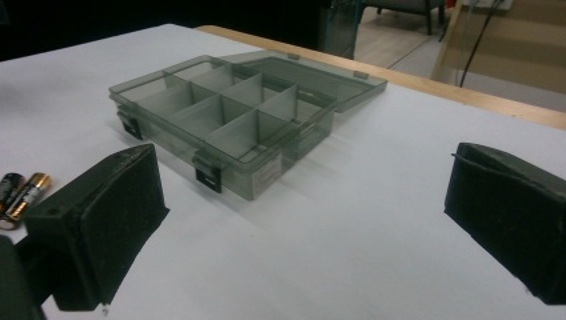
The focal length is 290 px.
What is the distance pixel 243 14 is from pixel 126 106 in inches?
37.23

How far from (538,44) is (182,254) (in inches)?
58.86

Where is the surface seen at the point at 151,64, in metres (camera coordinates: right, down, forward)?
(-0.207, -0.151, 0.456)

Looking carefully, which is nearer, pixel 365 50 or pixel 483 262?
pixel 483 262

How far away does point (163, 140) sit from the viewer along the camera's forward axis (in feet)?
0.889

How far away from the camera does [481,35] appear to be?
1.239 meters

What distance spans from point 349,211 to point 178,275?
129 mm

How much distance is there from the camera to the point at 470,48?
1.297 metres

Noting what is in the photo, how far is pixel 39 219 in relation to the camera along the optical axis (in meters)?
0.053

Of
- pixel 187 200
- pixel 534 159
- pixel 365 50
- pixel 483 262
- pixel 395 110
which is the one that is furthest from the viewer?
pixel 365 50

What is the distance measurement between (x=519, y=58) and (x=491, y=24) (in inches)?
7.07

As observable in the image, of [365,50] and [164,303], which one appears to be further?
[365,50]

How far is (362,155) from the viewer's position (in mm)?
279

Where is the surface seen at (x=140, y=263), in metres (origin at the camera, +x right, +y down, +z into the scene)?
(-0.093, 0.068, 0.189)

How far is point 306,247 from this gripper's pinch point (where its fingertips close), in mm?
102

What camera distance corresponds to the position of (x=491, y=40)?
4.026 ft

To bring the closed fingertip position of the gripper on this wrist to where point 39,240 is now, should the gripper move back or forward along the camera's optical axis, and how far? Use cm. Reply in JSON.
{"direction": "back", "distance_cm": 5.7}

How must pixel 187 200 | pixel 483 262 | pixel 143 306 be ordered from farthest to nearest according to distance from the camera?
1. pixel 187 200
2. pixel 483 262
3. pixel 143 306

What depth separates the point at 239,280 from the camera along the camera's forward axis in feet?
0.591

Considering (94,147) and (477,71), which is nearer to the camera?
(94,147)

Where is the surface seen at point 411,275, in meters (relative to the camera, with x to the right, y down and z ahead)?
(0.081, 0.073, 0.182)

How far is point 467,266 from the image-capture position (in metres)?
0.186

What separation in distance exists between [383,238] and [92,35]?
69.1 cm

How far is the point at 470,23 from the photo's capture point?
1.261 meters

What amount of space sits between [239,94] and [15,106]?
27.8 cm

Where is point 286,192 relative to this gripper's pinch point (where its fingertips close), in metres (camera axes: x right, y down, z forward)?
(-0.006, 0.021, 0.128)

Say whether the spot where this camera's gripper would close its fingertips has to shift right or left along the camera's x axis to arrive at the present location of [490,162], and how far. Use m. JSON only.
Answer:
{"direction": "right", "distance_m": 0.044}
